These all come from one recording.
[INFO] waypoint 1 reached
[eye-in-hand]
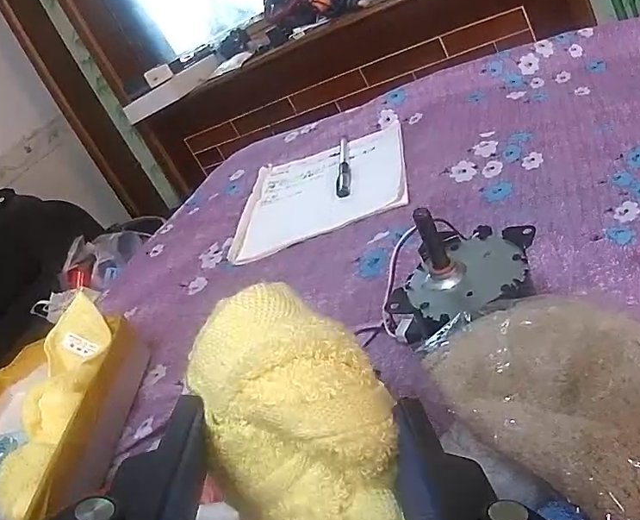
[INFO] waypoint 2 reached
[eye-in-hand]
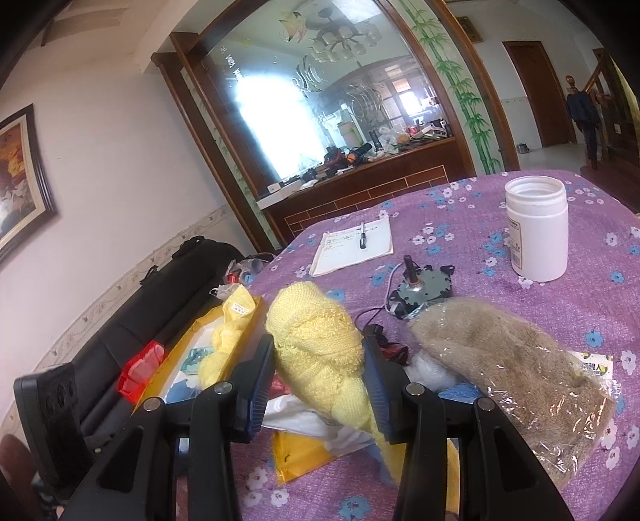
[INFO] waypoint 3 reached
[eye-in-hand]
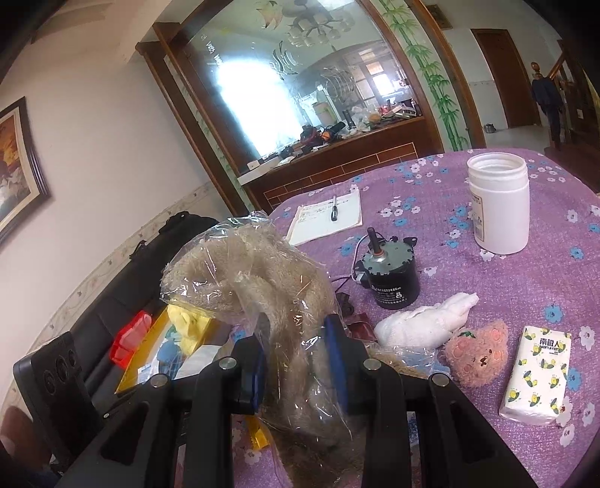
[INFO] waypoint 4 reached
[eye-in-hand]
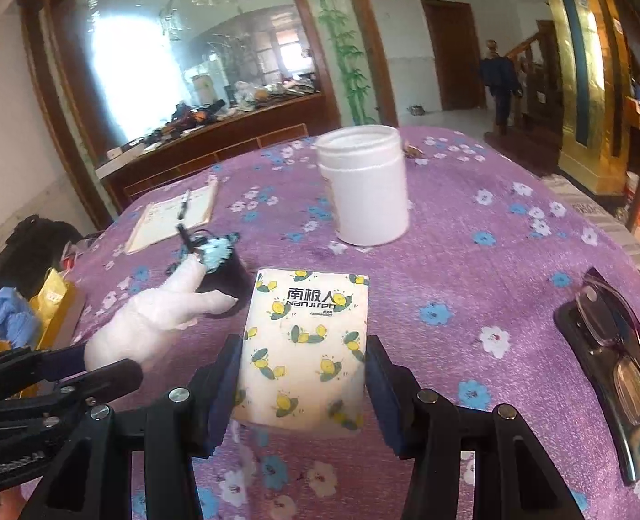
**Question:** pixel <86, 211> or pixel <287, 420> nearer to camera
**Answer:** pixel <287, 420>

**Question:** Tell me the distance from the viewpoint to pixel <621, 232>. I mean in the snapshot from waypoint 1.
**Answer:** 0.276 metres

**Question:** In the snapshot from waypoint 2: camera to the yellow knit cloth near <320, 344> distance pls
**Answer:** 0.111 metres

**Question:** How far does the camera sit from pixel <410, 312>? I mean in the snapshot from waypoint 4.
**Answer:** 0.208 metres

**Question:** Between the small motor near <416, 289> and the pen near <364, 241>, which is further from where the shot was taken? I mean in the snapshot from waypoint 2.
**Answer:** the pen

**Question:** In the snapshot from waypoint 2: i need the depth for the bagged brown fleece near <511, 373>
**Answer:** 0.100 metres

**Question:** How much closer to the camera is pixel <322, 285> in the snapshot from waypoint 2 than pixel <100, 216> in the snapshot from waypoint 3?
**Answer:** 0.616 metres

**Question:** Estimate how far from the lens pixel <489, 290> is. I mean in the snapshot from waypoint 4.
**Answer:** 0.204 metres

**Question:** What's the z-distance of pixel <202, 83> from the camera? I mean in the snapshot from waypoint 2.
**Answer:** 1.158 metres

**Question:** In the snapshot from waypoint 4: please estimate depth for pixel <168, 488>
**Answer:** 0.037 metres

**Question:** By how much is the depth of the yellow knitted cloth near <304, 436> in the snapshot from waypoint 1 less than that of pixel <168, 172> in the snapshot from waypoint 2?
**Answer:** 1.313 metres

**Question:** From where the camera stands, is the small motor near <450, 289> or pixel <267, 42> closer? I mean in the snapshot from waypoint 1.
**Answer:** the small motor near <450, 289>

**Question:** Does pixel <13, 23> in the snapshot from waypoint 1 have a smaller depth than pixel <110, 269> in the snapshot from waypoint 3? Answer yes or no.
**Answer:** no

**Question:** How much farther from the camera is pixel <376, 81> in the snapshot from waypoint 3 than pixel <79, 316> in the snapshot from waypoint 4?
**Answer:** 0.618 metres

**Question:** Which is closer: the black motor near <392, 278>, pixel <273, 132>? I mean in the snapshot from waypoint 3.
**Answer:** the black motor near <392, 278>

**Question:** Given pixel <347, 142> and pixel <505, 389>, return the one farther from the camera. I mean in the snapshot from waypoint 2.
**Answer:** pixel <347, 142>

